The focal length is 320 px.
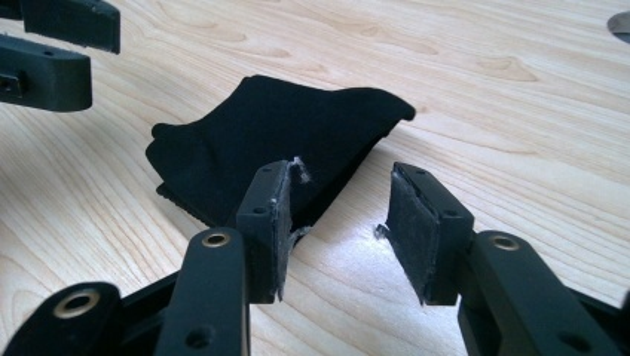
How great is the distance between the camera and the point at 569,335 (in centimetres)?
4.7

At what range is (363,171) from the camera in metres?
0.18

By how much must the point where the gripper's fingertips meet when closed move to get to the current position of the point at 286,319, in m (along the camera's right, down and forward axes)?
(-0.021, 0.056, 0.028)

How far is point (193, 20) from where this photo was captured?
30.6 centimetres

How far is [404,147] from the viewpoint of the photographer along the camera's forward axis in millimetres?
188

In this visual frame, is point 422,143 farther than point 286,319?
Yes

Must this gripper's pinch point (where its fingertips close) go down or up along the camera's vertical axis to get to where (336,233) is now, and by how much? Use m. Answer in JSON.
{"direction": "down", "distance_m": 0.021}

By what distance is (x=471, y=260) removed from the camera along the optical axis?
2.72 inches

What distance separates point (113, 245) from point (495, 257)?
18.2cm

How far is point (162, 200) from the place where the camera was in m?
0.19

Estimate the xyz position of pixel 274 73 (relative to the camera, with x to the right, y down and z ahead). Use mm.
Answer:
(-30, -79, 243)

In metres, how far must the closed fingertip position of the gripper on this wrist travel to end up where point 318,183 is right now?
0.03

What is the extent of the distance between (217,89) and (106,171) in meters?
0.09

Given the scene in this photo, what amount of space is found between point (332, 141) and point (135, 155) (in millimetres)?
140

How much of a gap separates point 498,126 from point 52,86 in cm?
21.7

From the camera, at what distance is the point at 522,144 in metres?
0.18

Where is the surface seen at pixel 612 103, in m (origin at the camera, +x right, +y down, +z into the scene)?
(0.176, -0.044, 0.189)

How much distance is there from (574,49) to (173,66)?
11.75 inches

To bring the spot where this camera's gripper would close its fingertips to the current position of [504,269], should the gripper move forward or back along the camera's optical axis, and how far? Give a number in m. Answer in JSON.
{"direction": "back", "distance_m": 0.053}

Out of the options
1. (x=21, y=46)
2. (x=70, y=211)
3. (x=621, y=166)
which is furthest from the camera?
(x=70, y=211)

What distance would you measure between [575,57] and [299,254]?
0.741 feet

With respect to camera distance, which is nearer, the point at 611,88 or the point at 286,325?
the point at 286,325

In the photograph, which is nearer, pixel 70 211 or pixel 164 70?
pixel 70 211

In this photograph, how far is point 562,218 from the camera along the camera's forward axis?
0.15 meters

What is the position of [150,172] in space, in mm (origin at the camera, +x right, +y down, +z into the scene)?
(-102, -3, 200)

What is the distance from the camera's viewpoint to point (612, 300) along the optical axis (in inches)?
5.13

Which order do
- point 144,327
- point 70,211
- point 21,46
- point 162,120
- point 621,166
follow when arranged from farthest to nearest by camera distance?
1. point 162,120
2. point 70,211
3. point 621,166
4. point 21,46
5. point 144,327
